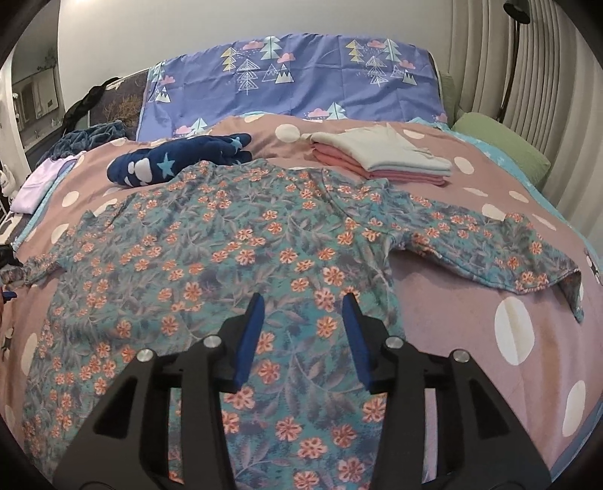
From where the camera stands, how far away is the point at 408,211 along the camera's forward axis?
26.5cm

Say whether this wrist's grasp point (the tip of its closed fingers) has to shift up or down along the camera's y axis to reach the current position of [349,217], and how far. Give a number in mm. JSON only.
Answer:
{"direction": "up", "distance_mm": 61}

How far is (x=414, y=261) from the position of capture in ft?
0.693

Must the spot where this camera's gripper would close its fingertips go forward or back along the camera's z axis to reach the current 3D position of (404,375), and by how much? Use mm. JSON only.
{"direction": "back", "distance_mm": 70}

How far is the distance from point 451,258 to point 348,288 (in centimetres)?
10.9

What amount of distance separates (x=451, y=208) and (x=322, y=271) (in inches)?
8.27

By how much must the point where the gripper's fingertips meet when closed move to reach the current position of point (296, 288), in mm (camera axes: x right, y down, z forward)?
(-6, 7, 71)

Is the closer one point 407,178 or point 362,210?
point 362,210

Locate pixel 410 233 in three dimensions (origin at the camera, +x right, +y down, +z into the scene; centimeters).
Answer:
(10.1, -0.6, 19.8)

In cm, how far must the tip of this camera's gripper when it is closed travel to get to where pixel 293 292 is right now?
7.0

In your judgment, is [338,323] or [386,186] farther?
[386,186]

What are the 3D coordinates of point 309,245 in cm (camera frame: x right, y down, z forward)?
(0.8, 0.6, 23.9)

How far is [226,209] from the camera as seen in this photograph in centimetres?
29.8

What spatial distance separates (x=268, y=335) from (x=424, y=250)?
158mm

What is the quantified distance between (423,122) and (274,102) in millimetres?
653

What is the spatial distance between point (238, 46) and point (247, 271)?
3.675 ft

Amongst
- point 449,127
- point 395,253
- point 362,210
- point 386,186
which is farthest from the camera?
point 449,127

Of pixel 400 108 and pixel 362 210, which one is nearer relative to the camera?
pixel 362 210

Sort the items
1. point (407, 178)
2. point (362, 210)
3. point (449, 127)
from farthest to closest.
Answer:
point (449, 127) > point (407, 178) > point (362, 210)

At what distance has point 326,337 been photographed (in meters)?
0.165

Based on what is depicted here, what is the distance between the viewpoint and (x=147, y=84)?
785 millimetres

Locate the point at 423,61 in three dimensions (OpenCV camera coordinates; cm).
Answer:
(63.1, -92.5, 80.7)

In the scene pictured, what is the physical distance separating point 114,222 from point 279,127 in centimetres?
49.1

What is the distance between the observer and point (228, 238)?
0.255 metres

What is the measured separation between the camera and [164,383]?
6.1 cm

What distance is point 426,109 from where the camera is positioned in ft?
2.803

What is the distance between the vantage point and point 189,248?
0.800ft
